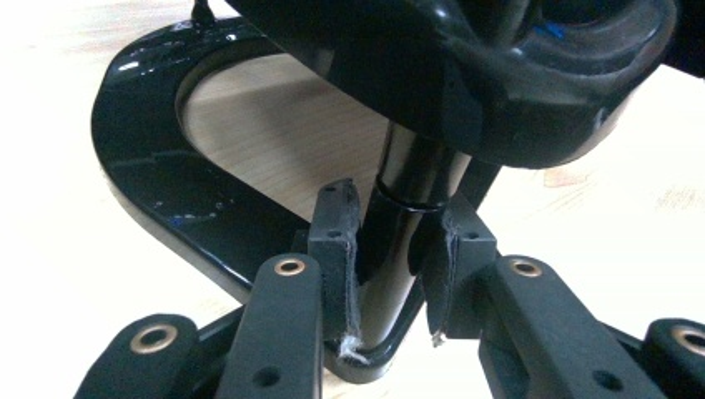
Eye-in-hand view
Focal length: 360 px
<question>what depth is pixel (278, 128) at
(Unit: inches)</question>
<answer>Looks like 8.4 inches.</answer>
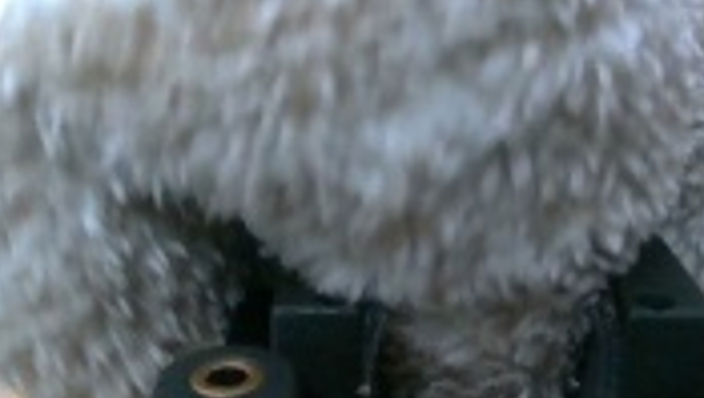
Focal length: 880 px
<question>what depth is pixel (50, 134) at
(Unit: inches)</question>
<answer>Looks like 3.2 inches.</answer>
